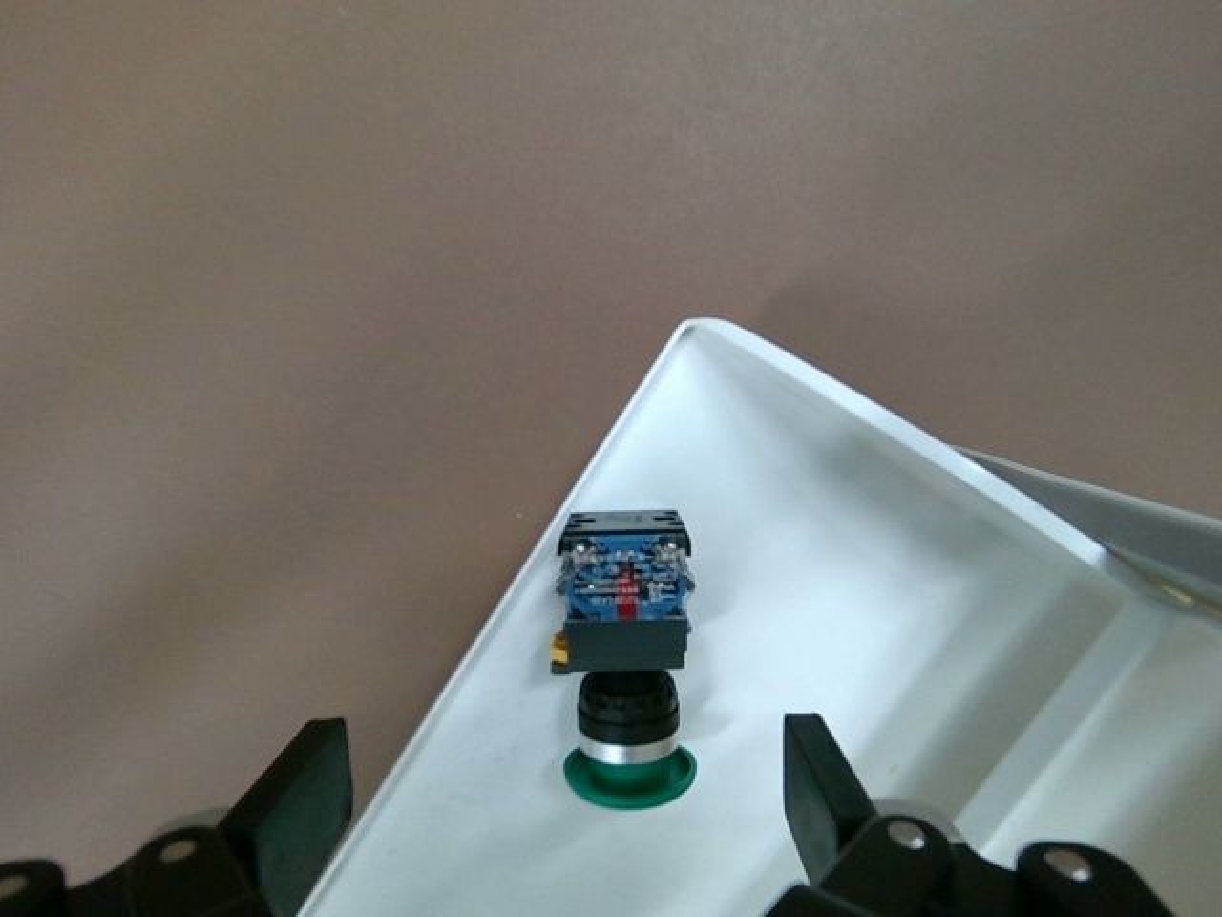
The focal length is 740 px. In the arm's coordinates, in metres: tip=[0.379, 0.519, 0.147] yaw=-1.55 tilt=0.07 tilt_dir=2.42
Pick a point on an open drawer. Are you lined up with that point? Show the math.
Open drawer: pixel (898, 631)
Where the gripper would land: (579, 666)
Gap right in the picture ≈ 0.097 m
Gap up in the picture ≈ -0.005 m, ignoring height (the point only appears above the landing spot because of the viewpoint)
Picture right, in the arm's axes = (cos(yaw), sin(yaw)) = (cos(-1.55), sin(-1.55)) = (0.021, -1.000)
Picture up, in the arm's axes = (-sin(yaw), cos(yaw)) = (1.000, 0.021)
Move = gap right × picture right + gap up × picture up = 0.097 × (0.021, -1.000) + (-0.005) × (1.000, 0.021) = (-0.003, -0.097) m
Goal = tip + move = (0.379, 0.519) + (-0.003, -0.097) = (0.376, 0.422) m
Length of the move = √((-0.003)² + (-0.097)²) = 0.097 m
Lined up (within 0.02 m)? 0.097 ≥ 0.02, so no
